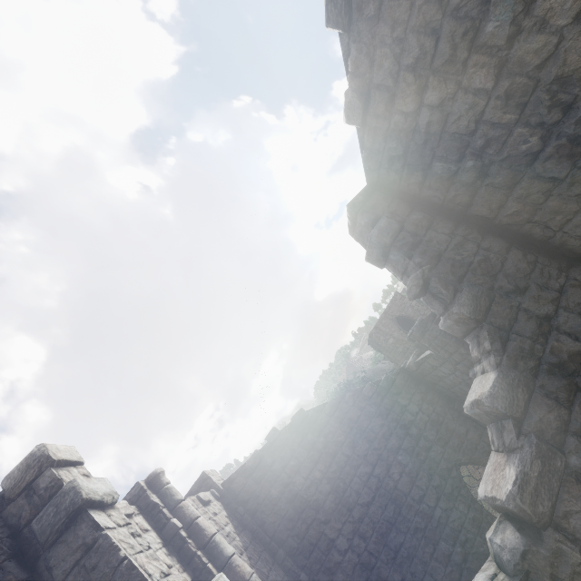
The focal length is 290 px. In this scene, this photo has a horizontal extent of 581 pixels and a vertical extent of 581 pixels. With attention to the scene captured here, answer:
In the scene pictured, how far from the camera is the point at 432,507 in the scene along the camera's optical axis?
10.7 metres

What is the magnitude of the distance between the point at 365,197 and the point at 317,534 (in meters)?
11.9

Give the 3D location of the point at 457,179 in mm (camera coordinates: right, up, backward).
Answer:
(3077, 2043, -5336)

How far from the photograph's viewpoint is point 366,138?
19.2ft

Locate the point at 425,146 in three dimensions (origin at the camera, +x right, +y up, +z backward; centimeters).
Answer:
(244, 261, -526)

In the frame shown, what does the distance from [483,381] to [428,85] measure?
4.70 m

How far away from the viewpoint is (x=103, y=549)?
149 inches

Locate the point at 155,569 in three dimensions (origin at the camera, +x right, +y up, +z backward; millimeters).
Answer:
(-1808, -3744, -3896)

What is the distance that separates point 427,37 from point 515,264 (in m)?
3.93

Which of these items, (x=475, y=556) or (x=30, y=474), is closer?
(x=30, y=474)

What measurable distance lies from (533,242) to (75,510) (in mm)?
8499

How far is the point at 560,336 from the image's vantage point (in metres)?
4.48

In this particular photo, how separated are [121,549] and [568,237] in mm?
8194

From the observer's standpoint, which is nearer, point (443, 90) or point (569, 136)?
point (569, 136)

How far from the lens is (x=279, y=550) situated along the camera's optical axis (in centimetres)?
1041

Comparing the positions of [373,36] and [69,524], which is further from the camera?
[373,36]

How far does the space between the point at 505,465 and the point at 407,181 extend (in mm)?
5085

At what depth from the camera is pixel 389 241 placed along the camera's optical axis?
5727 mm

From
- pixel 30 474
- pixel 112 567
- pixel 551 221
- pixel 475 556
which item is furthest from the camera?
pixel 475 556

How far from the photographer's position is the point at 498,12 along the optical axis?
140 inches

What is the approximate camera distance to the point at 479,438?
38.4 ft

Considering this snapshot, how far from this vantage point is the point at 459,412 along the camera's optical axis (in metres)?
12.2

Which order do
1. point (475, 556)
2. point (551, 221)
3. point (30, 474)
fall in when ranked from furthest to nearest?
point (475, 556), point (551, 221), point (30, 474)
